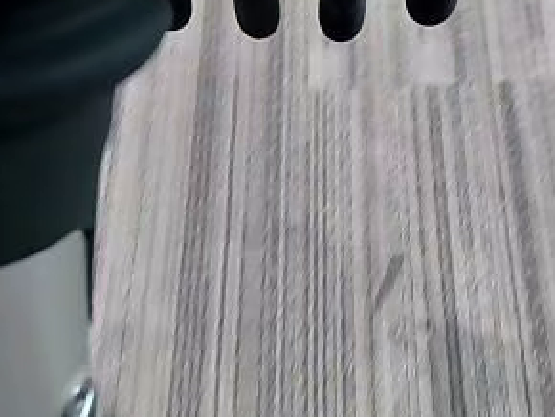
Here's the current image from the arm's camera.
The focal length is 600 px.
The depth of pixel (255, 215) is 52.2 centimeters.
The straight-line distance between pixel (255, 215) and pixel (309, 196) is 4.9 centimeters.
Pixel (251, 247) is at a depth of 51.4 centimeters.
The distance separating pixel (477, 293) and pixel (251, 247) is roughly 18.8 centimeters.
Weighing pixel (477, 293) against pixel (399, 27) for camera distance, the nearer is pixel (477, 293).
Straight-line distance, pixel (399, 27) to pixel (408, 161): 14.2 centimeters.
